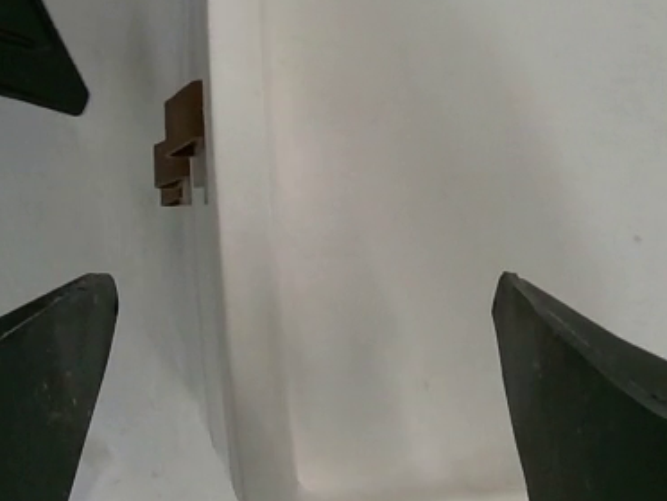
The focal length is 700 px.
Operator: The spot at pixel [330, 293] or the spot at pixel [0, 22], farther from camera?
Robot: the spot at pixel [0, 22]
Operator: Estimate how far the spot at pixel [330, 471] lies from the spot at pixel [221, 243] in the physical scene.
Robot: 7 centimeters
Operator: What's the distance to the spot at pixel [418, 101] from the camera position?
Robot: 22 centimeters
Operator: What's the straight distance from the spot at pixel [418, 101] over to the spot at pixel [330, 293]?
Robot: 7 centimeters
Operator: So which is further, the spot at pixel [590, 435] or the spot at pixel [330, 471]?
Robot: the spot at pixel [330, 471]
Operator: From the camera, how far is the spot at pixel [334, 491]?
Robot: 20 centimeters
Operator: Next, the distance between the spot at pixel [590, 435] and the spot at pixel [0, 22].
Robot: 27 centimeters
